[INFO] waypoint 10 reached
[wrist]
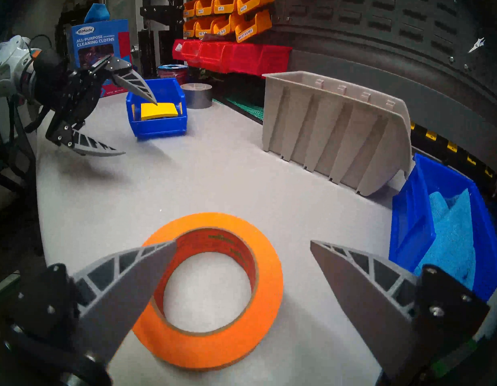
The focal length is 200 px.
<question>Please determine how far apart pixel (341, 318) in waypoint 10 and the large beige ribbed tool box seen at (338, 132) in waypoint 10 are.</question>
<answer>Somewhere around 0.223 m.</answer>
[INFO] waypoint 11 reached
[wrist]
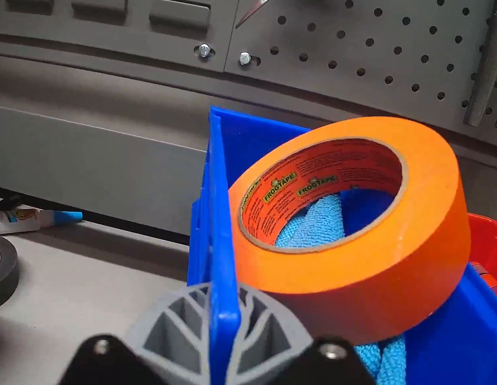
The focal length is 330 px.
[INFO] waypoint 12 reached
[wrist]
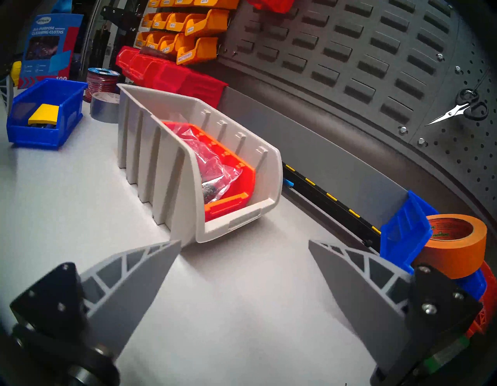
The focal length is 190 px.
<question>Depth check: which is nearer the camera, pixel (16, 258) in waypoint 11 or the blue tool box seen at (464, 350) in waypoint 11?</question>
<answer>Pretty sure it's the blue tool box seen at (464, 350) in waypoint 11.</answer>
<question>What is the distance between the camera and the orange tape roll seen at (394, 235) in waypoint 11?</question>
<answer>0.110 m, roughly.</answer>
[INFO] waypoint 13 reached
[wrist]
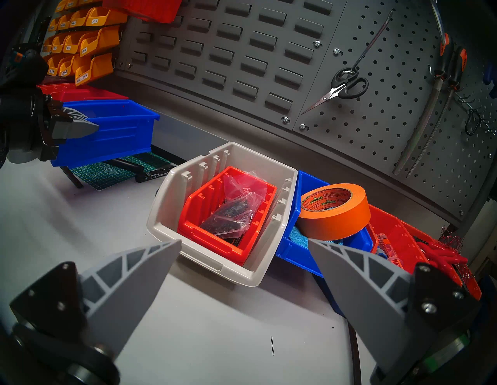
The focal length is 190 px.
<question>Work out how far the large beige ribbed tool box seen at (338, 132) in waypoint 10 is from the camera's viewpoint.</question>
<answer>Its depth is about 0.261 m.</answer>
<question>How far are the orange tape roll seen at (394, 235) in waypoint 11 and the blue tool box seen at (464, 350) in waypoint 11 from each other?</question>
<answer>Roughly 0.065 m.</answer>
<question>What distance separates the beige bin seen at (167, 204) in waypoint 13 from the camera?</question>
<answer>That's 0.226 m.</answer>
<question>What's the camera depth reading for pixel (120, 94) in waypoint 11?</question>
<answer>About 0.294 m.</answer>
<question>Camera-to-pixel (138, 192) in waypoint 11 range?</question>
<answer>0.285 m, roughly.</answer>
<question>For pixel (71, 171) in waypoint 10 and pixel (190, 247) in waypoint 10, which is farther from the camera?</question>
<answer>That's pixel (71, 171) in waypoint 10.</answer>
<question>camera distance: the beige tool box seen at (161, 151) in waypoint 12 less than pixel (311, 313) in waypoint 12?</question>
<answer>Yes.</answer>
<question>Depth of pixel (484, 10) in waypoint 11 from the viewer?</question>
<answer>Depth: 0.254 m.</answer>
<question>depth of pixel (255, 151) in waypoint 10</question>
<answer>Maybe 0.330 m.</answer>
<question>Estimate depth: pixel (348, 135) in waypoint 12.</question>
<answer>Roughly 0.345 m.</answer>
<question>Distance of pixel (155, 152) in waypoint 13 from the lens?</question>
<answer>0.579 m or so.</answer>
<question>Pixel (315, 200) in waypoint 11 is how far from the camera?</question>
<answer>I'd estimate 0.192 m.</answer>
